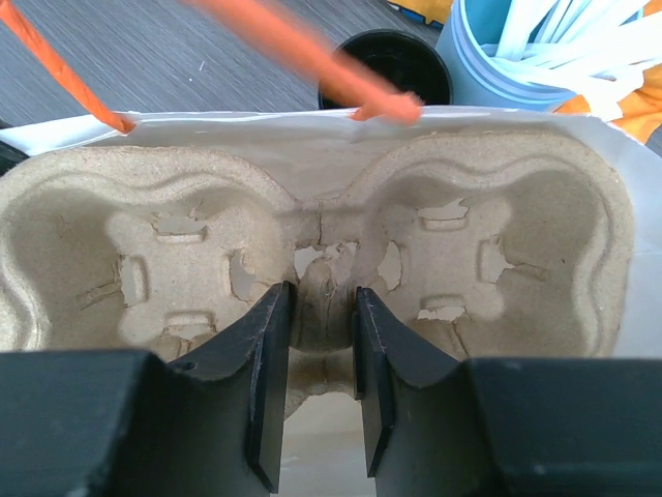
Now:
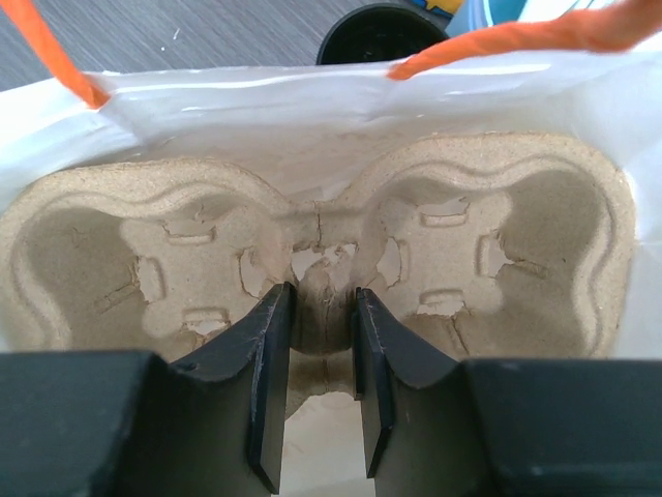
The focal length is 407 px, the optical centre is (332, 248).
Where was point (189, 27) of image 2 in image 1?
[212, 59]
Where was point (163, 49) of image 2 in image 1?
[191, 79]
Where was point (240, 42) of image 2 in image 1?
[257, 68]
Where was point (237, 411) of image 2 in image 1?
on the gripper
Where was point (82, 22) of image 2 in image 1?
[123, 63]
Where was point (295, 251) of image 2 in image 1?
moved
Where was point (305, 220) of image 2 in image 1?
moved
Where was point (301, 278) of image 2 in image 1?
moved
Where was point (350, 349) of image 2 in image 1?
moved
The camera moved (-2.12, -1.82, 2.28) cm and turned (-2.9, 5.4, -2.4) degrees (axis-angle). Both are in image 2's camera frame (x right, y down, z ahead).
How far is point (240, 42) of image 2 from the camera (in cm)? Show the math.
Same point in image 1: (257, 68)
Lens distortion: small
Corrected for the turn = (257, 68) rotated by (2.9, -5.4, 2.4) degrees = (223, 35)
Disparity in x = 223 - 240 = -17 px
Pixels from centre = 223 - 332 = -109 px
Depth = (focal length × move right - pixels from centre × move ahead) / disparity = (407 × (-2.12) - (-109) × 2.28) / (-17) = (-862.84 - (-248.52)) / (-17) = -614.32 / (-17) = 36.1 cm
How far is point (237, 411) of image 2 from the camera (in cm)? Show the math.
Same point in image 1: it moves with the camera, so can't triangulate
Estimated depth ≈ 6.4 cm
